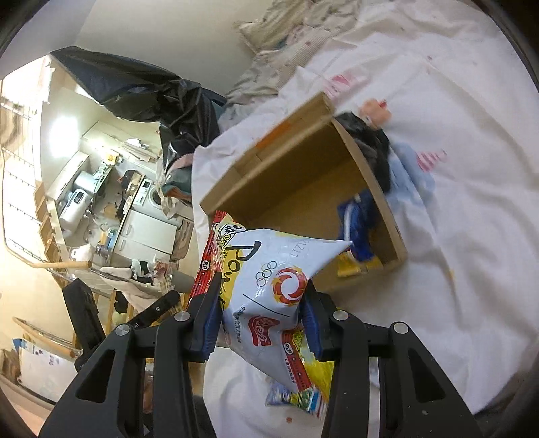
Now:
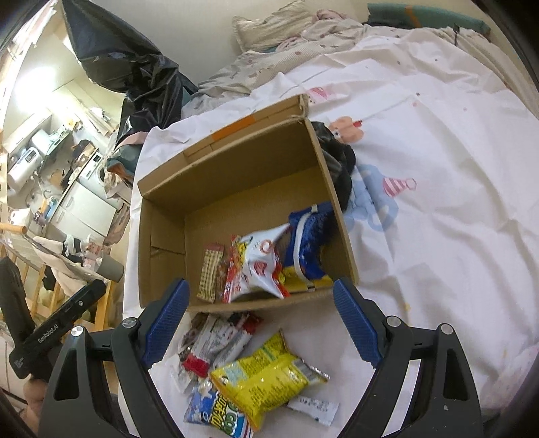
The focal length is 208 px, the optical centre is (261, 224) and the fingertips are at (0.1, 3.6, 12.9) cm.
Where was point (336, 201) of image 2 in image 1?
[375, 187]
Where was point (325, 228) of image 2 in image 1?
[369, 215]
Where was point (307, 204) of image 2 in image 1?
[351, 194]
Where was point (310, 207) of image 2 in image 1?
[353, 197]
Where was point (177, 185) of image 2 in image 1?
[237, 198]
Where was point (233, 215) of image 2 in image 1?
[291, 215]
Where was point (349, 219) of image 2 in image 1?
[393, 200]
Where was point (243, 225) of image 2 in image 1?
[300, 223]
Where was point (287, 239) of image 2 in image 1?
[337, 229]
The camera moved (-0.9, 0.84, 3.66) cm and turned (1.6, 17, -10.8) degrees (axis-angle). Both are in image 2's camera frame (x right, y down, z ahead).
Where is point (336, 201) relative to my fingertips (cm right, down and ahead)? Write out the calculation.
In image 1: (375, 187)
Lens distortion: too large to triangulate
Estimated depth: about 16.8 cm
Right of the camera: about 6.4 cm
Down from the camera: about -1.9 cm
Offset = (right, down, depth) - fingertips = (6.4, -1.9, 16.8) - (0.1, 3.6, 12.9) = (6.3, -5.5, 3.9) cm
Between the fingers? no
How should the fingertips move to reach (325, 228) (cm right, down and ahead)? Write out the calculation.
In image 1: (369, 215)
Lens distortion: too large to triangulate
Estimated depth: about 23.6 cm
Right of the camera: about 7.5 cm
Down from the camera: about 0.5 cm
Offset = (right, down, depth) - fingertips = (7.5, 0.5, 23.6) - (0.1, 3.6, 12.9) = (7.4, -3.1, 10.7) cm
Between the fingers? no
